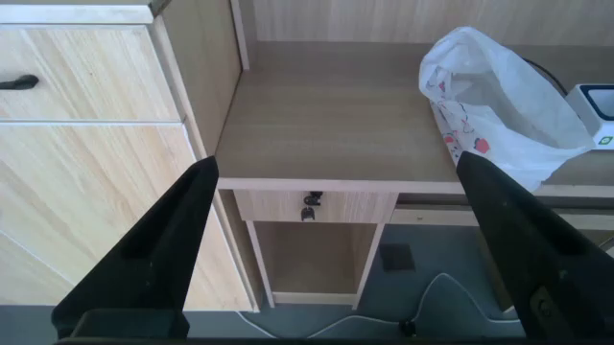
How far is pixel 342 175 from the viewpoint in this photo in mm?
498

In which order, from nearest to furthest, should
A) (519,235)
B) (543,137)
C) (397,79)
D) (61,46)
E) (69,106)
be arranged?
(519,235) < (61,46) < (69,106) < (543,137) < (397,79)

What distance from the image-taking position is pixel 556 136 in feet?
1.585

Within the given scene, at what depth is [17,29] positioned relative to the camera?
0.328 metres

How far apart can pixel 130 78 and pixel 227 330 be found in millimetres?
864

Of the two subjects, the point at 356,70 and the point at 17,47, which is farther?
the point at 356,70

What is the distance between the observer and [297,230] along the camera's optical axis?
1.071 meters

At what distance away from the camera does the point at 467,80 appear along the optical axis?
2.066 feet

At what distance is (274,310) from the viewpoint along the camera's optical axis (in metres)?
1.021

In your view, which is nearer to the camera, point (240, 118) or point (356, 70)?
point (240, 118)

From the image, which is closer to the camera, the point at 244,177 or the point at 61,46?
the point at 61,46

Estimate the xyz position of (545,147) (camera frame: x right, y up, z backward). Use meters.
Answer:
(0.307, 0.042, -0.400)

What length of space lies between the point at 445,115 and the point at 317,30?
407 millimetres

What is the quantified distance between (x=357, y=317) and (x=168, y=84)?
91.3 centimetres

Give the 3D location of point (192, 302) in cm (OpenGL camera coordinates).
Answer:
(-33.6, -35.7, -90.5)

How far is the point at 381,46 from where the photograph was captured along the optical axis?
0.756 metres

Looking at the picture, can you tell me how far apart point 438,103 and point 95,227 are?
0.676 metres

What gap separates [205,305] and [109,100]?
28.06 inches

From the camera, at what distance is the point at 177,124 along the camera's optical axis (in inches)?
16.30

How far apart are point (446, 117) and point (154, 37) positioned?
0.428 meters

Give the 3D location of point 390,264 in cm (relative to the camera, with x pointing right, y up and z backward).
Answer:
(29.8, -30.2, -111.7)

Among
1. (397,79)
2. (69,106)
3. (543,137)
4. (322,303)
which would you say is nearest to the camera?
(69,106)

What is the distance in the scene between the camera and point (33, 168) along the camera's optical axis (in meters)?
0.487
